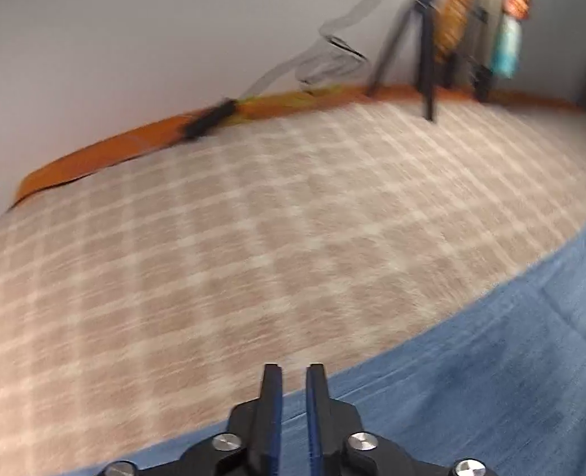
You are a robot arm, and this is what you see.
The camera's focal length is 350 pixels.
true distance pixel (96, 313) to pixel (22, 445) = 12.9 centimetres.
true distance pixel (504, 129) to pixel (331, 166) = 34.2 centimetres.
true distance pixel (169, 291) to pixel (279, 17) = 35.3 centimetres.
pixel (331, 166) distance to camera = 37.1 centimetres.
